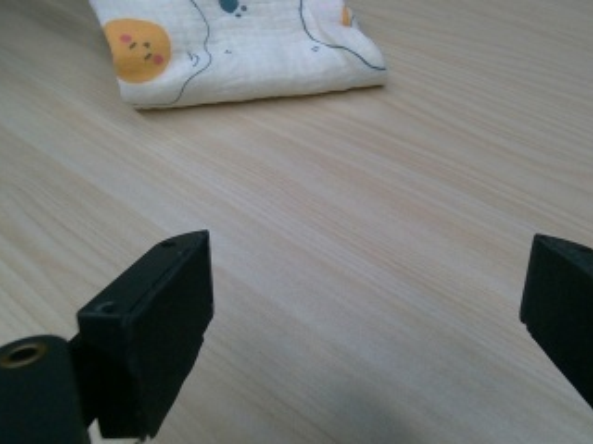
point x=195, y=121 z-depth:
22 centimetres
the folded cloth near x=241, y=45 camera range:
23 centimetres
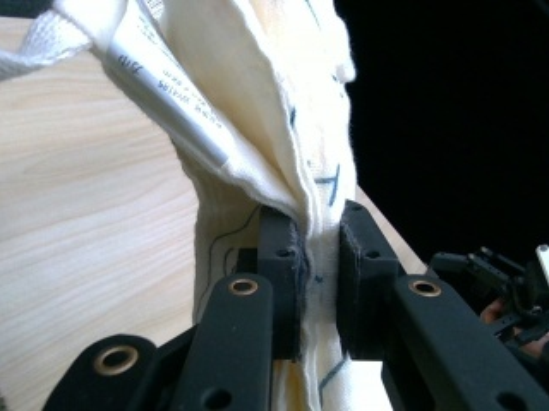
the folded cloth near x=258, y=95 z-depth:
9 centimetres
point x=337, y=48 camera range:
10 centimetres
